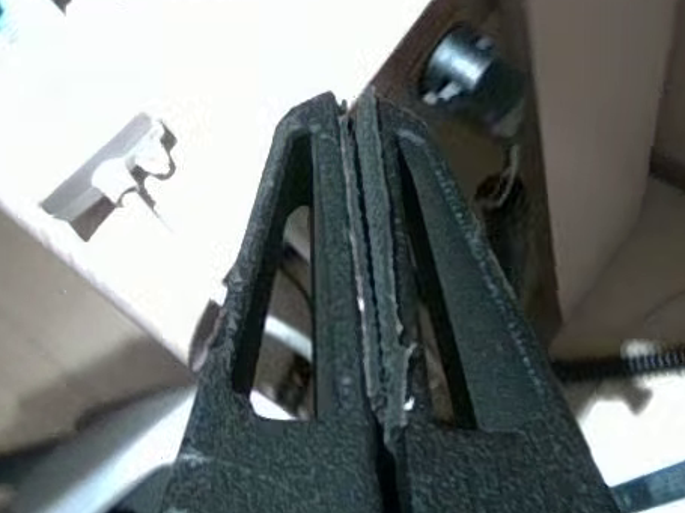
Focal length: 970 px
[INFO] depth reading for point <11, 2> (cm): 39.7
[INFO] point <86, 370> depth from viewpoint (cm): 117.8
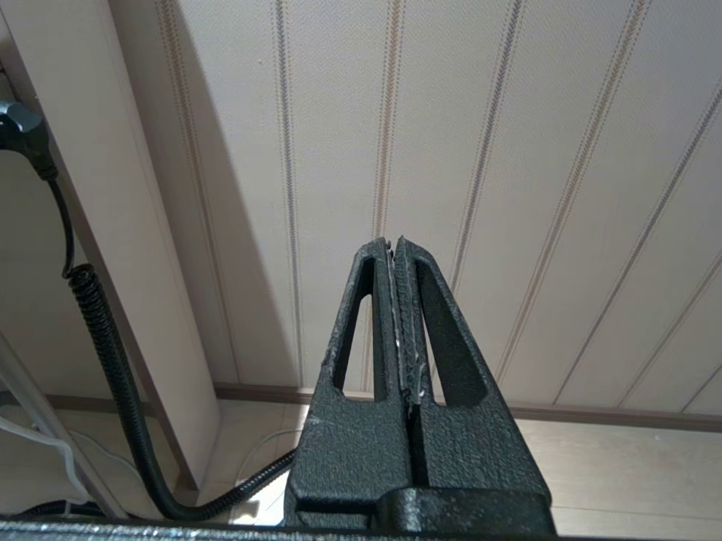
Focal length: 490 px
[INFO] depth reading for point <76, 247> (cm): 48.1
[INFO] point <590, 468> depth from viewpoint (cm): 86.3
